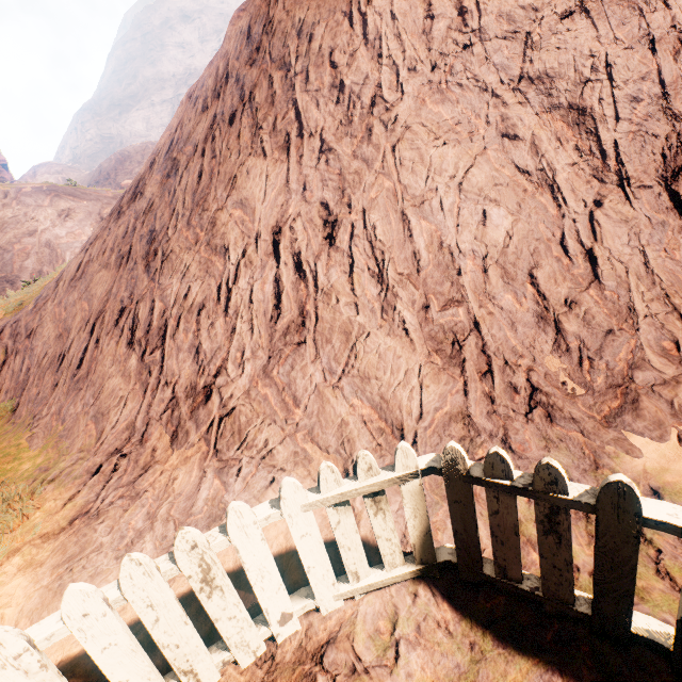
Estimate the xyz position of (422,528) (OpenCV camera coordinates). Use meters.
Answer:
(0.48, 1.11, 2.02)

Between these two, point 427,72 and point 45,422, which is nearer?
point 427,72

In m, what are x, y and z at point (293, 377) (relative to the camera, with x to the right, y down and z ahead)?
(-0.54, 0.42, 3.85)

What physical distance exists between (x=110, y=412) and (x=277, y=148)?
4617 mm

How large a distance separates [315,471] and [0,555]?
10.4 feet

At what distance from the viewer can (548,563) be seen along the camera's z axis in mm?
1714

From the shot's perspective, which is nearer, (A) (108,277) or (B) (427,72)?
(B) (427,72)

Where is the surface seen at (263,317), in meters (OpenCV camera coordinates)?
(-0.98, -0.30, 4.32)

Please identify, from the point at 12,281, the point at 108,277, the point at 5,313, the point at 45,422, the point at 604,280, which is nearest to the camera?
the point at 604,280

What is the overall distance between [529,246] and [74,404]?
687cm

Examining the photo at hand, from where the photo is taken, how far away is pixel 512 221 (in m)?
3.61

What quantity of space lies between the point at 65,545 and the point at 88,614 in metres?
2.33

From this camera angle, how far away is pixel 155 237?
257 inches

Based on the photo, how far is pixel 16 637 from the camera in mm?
1400

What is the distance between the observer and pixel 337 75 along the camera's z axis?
4855mm

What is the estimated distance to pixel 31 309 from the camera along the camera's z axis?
823 cm

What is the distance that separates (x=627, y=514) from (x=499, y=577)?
2.96ft

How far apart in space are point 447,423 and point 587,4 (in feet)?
15.7

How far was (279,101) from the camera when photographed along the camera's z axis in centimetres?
539

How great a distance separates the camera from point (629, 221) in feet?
10.9

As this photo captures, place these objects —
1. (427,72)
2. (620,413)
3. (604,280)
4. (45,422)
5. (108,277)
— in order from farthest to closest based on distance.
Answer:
(108,277) → (45,422) → (427,72) → (604,280) → (620,413)

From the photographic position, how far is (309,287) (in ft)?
13.7

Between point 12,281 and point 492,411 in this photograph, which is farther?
point 12,281
